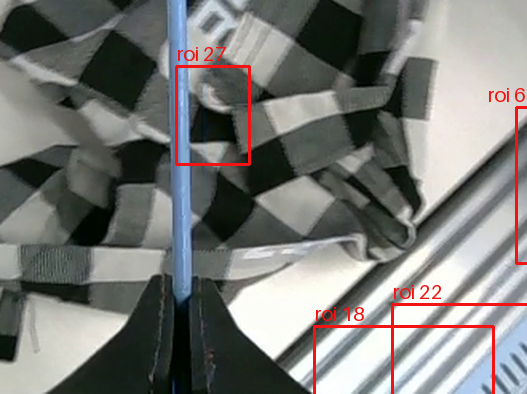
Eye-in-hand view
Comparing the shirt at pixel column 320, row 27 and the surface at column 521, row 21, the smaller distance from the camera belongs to the shirt at pixel column 320, row 27.
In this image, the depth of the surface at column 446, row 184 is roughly 47 cm.
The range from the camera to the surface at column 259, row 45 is 39 cm.
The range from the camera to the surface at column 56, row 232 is 35 cm.
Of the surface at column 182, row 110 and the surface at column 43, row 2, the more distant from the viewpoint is the surface at column 43, row 2.
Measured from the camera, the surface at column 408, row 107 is 41 cm away.
